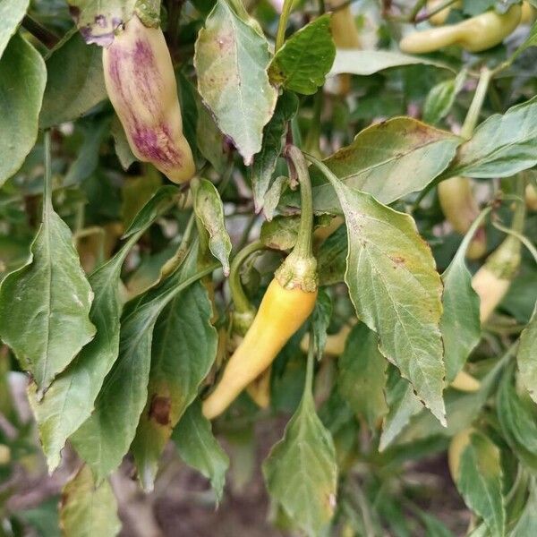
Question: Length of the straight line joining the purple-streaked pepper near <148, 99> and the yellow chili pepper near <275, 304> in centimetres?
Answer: 7.7 cm.

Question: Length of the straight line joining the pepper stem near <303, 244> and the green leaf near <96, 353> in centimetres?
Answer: 7.6 cm.

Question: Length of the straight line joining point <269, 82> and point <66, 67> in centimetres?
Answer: 7.4 cm.

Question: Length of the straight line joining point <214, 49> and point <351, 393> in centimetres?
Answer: 16.1 cm.

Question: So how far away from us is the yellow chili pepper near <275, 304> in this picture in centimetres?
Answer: 33.2 cm.

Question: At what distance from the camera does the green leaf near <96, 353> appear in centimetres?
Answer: 33.0 cm.

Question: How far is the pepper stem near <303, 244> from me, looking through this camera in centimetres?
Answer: 32.2 cm.

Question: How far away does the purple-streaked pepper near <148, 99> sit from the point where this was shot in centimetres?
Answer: 31.3 cm.

